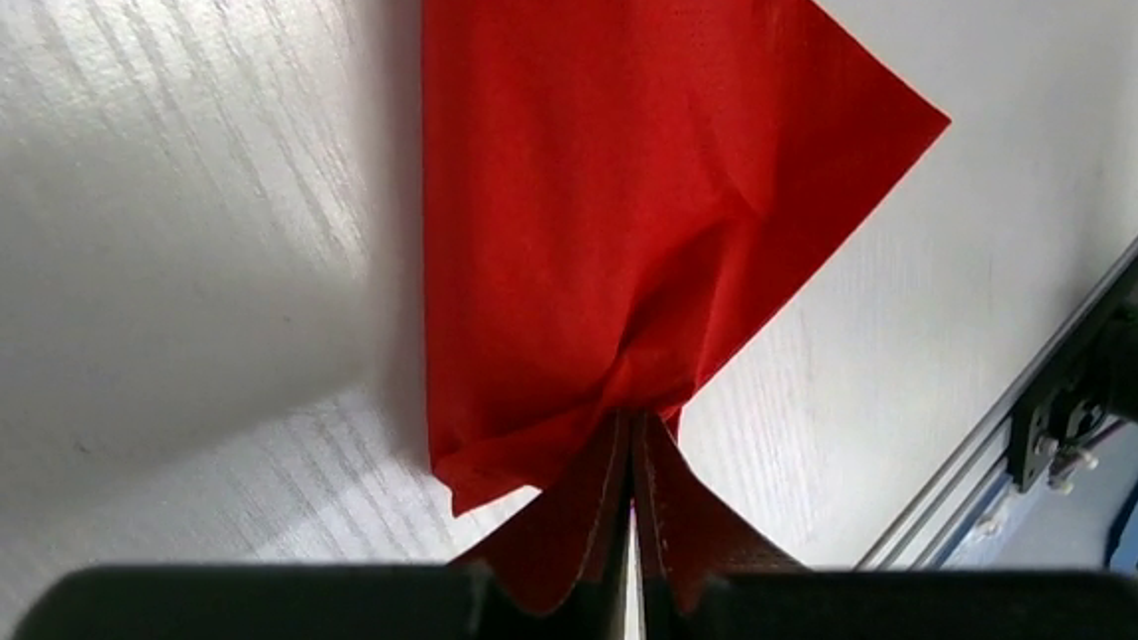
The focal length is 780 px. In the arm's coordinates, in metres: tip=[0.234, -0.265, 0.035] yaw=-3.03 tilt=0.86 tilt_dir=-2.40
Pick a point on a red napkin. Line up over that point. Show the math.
Red napkin: at (659, 137)
Going straight down, the gripper lands at: (538, 376)
Error right in the picture ≈ 0.018 m
Error up in the picture ≈ 0.051 m
Picture right, in the arm's axes = (cos(yaw), sin(yaw)) = (cos(-3.03), sin(-3.03)) = (-0.994, -0.111)
Picture up, in the arm's axes = (-sin(yaw), cos(yaw)) = (0.111, -0.994)
Move = error right × picture right + error up × picture up = 0.018 × (-0.994, -0.111) + 0.051 × (0.111, -0.994) = (-0.012, -0.053) m
Goal = tip + move = (0.234, -0.265) + (-0.012, -0.053) = (0.222, -0.318) m
Length of the move = √((-0.012)² + (-0.053)²) = 0.054 m
Lined up before moving (within 0.02 m)? 0.054 ≥ 0.02, so no
